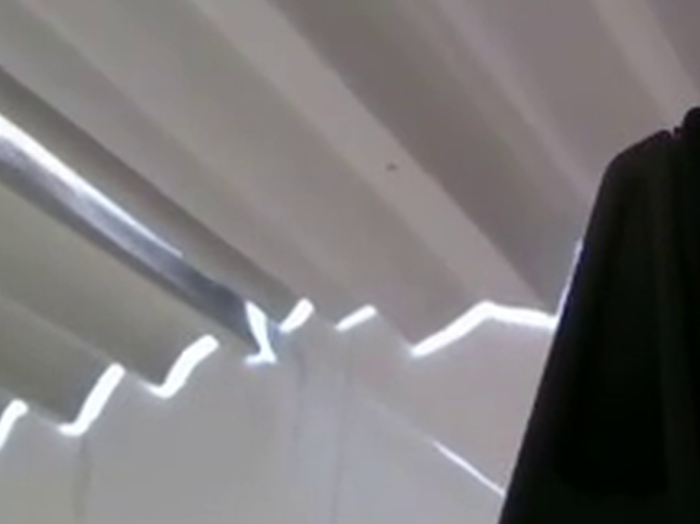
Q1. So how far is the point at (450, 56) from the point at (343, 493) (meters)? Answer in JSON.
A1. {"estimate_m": 0.65}

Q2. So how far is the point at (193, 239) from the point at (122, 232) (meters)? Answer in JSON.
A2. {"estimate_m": 0.10}

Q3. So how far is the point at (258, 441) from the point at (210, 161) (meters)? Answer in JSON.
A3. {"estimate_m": 0.45}

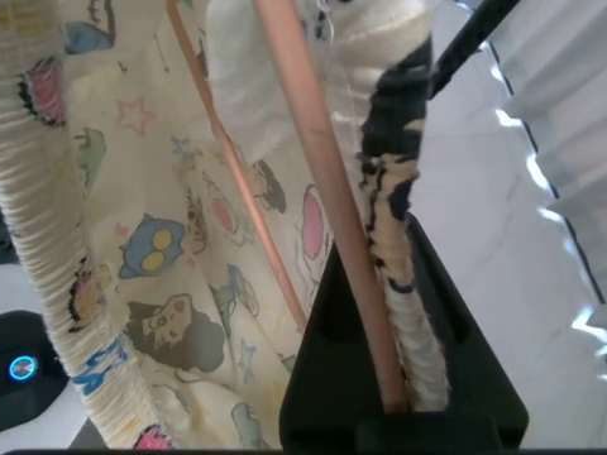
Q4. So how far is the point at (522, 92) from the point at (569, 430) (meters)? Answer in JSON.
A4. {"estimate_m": 1.10}

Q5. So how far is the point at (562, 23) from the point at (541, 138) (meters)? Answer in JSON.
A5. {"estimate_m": 0.38}

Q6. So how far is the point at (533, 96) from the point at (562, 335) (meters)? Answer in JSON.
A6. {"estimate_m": 0.82}

